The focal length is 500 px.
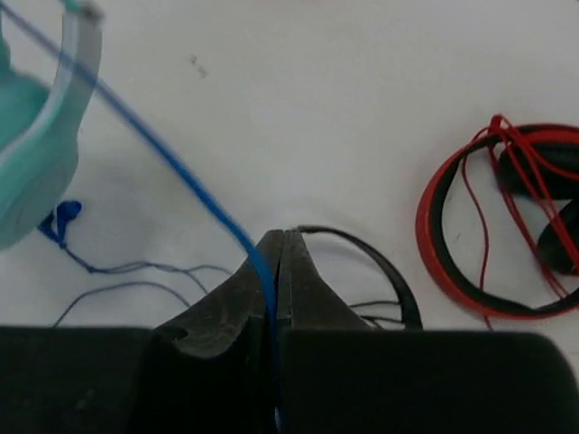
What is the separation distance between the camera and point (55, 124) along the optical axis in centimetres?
21.3

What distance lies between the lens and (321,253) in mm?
431

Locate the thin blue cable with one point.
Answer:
[139,127]

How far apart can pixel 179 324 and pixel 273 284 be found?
0.024m

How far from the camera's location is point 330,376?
33 millimetres

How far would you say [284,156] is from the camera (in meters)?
0.442

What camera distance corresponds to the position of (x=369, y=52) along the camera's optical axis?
47.6 cm

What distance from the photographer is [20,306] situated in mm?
385

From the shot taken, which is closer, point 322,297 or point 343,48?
point 322,297

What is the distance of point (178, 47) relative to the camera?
17.49 inches

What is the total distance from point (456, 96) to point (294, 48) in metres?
0.168

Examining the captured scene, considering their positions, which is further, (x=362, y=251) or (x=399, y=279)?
(x=362, y=251)

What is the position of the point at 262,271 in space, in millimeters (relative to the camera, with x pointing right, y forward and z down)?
(-6, 110, 12)

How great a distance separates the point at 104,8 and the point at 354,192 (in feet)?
0.922

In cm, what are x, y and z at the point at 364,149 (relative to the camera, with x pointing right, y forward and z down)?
(6.9, 45.5, -6.2)

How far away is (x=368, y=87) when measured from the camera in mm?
469

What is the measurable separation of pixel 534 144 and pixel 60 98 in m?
0.359

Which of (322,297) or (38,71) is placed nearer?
(322,297)
